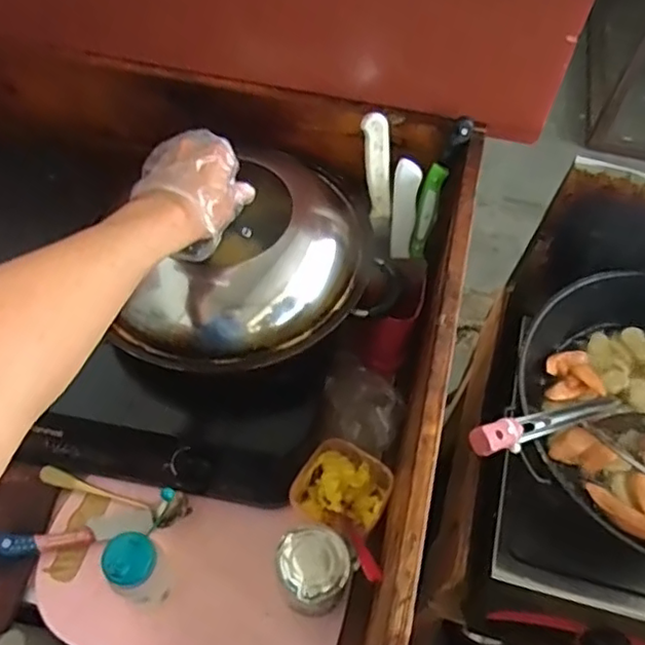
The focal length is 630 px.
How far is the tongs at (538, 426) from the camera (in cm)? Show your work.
Edges: (469, 443), (627, 411)
Physical size ≈ 15.8 cm
Apparent size = √((627 - 469)² + (443 - 411)²) = 161 px
Distance from the camera = focal length · physical size / apparent size = 630 · 15.8 / 161 = 61.8 cm
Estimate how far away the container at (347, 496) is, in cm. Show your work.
Edges: (302, 467), (385, 508)
Physical size ≈ 10.5 cm
Apparent size = √((385 - 302)² + (508 - 467)²) = 93 px
Distance from the camera = focal length · physical size / apparent size = 630 · 10.5 / 93 = 71.1 cm
